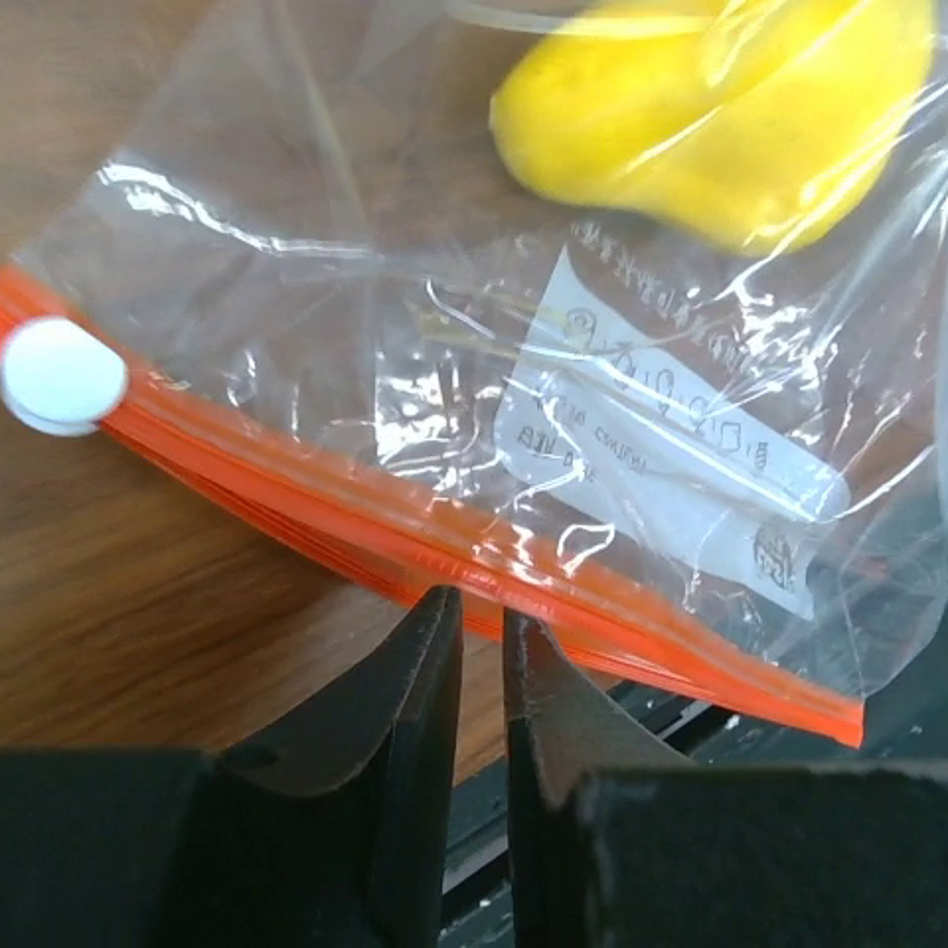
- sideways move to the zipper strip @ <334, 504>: Left 29 millimetres.
